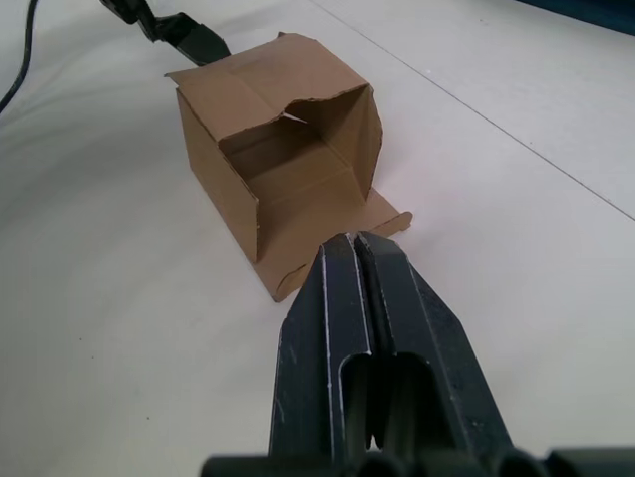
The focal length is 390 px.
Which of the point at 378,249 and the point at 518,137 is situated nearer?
the point at 378,249

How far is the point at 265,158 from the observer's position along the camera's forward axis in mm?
293

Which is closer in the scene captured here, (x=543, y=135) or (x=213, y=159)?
(x=213, y=159)

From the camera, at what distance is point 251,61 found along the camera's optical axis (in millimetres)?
257

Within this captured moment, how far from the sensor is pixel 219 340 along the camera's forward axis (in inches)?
8.40

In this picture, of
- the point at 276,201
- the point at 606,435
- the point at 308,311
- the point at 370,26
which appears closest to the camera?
the point at 308,311

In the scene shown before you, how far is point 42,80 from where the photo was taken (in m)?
0.357

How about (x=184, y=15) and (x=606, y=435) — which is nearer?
(x=606, y=435)

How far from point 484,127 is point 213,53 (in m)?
0.239

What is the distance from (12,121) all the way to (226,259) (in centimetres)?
24.1

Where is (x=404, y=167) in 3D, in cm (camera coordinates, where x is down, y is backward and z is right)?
(-5.5, -30.1, 6.7)

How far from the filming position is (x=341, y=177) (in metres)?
0.283

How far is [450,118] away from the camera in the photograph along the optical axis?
33.9 centimetres

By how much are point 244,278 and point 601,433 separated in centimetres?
19.9

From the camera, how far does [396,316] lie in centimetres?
6.4

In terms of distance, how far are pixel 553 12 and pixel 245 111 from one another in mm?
426

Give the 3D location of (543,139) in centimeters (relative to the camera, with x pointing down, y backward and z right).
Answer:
(-8.3, -32.3, 18.9)

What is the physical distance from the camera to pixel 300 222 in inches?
10.08

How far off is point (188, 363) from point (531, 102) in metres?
0.358

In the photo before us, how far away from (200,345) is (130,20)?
27.4 centimetres

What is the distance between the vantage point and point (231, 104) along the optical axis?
22.9 centimetres

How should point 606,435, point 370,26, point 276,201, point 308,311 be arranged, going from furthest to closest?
point 370,26 > point 276,201 > point 606,435 > point 308,311

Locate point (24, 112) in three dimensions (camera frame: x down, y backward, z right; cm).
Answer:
(-10.7, -33.1, -25.0)
